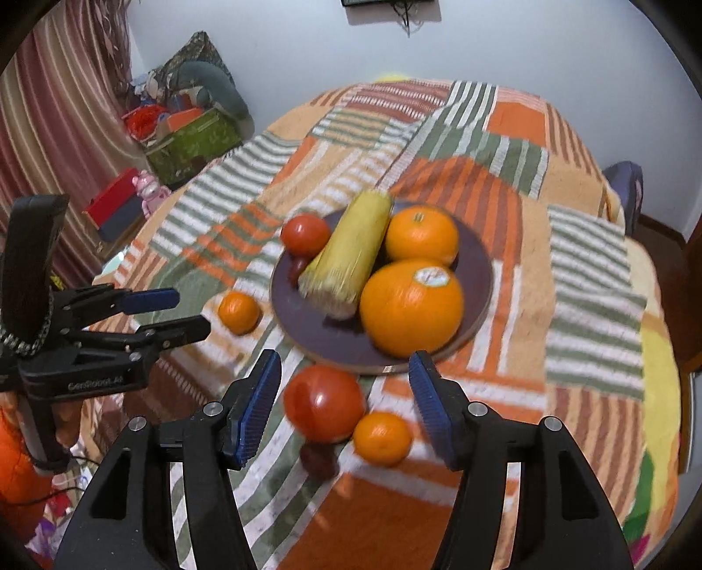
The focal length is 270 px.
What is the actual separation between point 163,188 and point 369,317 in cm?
101.3

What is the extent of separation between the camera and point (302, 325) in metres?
0.212

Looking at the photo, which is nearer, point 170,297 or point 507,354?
point 507,354

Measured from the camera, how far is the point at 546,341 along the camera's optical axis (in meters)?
0.170

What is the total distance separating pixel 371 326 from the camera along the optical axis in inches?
6.56

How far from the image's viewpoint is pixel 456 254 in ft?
0.686

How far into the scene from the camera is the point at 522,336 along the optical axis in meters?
0.177

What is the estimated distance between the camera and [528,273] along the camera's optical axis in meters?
0.197

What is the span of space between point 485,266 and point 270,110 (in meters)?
1.568

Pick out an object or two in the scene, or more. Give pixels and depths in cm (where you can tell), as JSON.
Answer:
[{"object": "dark grape", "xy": [318, 461], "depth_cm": 14.0}, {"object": "red tomato", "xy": [305, 233], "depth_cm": 23.3}, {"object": "curtain", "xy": [57, 127]}, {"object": "green box", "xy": [193, 145], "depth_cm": 113.0}, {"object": "large stickered orange", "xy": [411, 307], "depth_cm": 14.9}, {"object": "dark round plate", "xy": [476, 272], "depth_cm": 20.2}]

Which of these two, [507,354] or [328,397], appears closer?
[328,397]

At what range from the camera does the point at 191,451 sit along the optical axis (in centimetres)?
5.6

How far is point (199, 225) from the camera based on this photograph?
35.1 centimetres

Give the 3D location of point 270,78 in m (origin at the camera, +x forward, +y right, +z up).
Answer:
(1.095, -0.392, 1.148)

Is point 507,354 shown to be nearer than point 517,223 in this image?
Yes

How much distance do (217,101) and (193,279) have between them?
1.459 meters

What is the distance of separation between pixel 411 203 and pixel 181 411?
0.296 m

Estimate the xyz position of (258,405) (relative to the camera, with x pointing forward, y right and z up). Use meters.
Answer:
(0.086, -0.030, -0.040)
